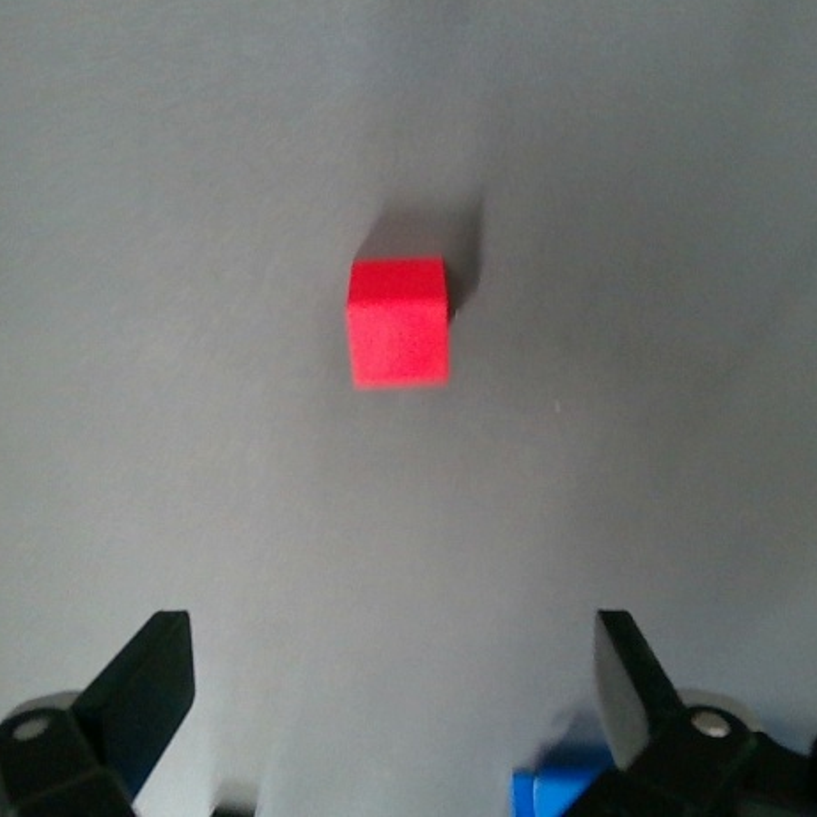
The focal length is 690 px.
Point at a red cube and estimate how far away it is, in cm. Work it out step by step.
Pixel: (397, 295)
Edge pixels: (395, 260), (399, 386)
Apparent size = √((399 − 395)² + (386 − 260)²) = 126 px
True size ≈ 4.6 cm
Distance from the camera = focal length × true size ÷ apparent size = 690 × 4.6 ÷ 126 = 25.2 cm
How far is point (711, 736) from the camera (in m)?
0.10
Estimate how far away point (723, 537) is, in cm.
35.0
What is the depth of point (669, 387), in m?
0.29
